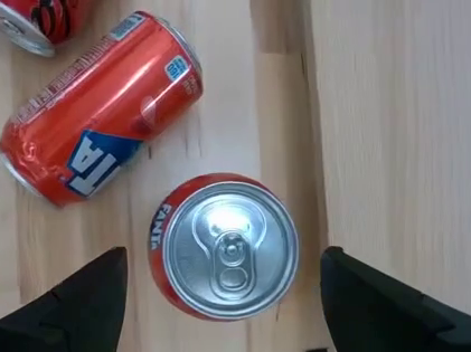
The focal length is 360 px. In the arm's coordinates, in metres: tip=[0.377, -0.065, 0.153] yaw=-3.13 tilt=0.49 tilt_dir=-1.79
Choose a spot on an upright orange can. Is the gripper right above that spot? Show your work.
Upright orange can: at (224, 248)
Spot straight below the gripper: (210, 259)
Gap right in the picture ≈ 0.005 m
Gap up in the picture ≈ 0.005 m
Picture right, in the arm's axes = (cos(yaw), sin(yaw)) = (cos(-3.13), sin(-3.13)) = (-1.000, -0.012)
Picture up, in the arm's axes = (-sin(yaw), cos(yaw)) = (0.012, -1.000)
Move = gap right × picture right + gap up × picture up = 0.005 × (-1.000, -0.012) + 0.005 × (0.012, -1.000) = (-0.005, -0.005) m
New position = tip + move = (0.377, -0.065) + (-0.005, -0.005) = (0.372, -0.070) m
Distance to move = √((-0.005)² + (-0.005)²) = 0.007 m
Lined up (within 0.02 m)? 0.007 < 0.02, so yes
